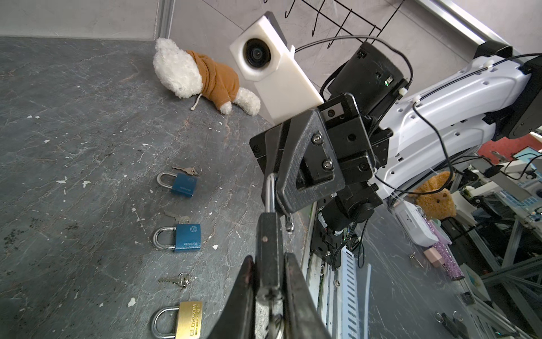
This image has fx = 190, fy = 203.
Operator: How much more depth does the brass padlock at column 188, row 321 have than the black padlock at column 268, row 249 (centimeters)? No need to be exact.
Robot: 14
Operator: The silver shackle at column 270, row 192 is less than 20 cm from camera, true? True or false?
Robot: True
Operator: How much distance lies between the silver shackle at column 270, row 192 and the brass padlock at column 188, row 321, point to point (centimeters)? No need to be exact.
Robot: 22
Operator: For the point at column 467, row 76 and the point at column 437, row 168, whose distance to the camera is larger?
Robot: point at column 437, row 168
